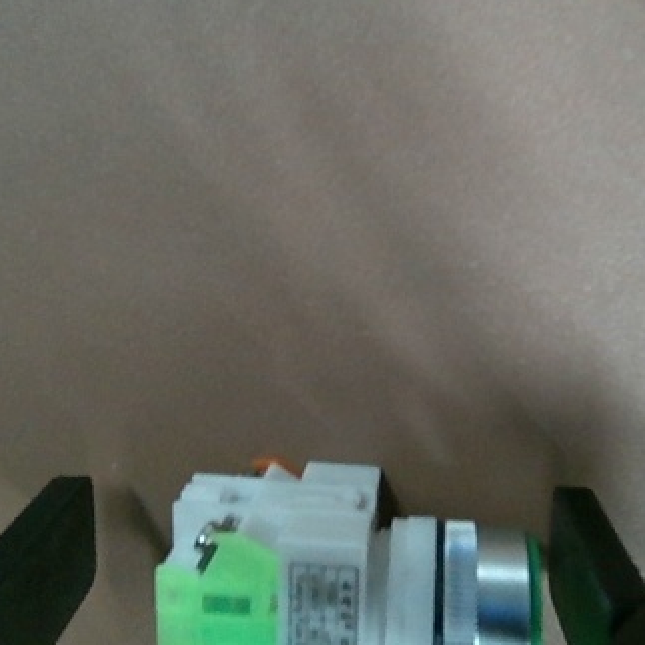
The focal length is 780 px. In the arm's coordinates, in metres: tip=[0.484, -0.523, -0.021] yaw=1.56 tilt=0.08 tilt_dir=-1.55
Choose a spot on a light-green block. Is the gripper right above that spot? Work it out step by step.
Light-green block: pixel (221, 625)
Going straight down, the gripper lands at: (324, 530)
Error right in the image ~ -0.009 m
Error up in the image ~ 0.005 m, after correcting for the viewing angle (in raw pixels, the point is below the landing spot)
Image right, in the arm's axes = (cos(yaw), sin(yaw)) = (cos(1.56), sin(1.56)) = (0.011, 1.000)
Image up, in the arm's axes = (-sin(yaw), cos(yaw)) = (-1.000, 0.011)
Move = error right * image right + error up * image up = -0.009 * (0.011, 1.000) + 0.005 * (-1.000, 0.011) = (-0.005, -0.009) m
Target = tip + move = (0.484, -0.523) + (-0.005, -0.009) = (0.479, -0.532) m
Length of the move = sqrt((-0.005)**2 + (-0.009)**2) = 0.010 m
Lined up (within 0.02 m)? 0.010 < 0.02, so yes
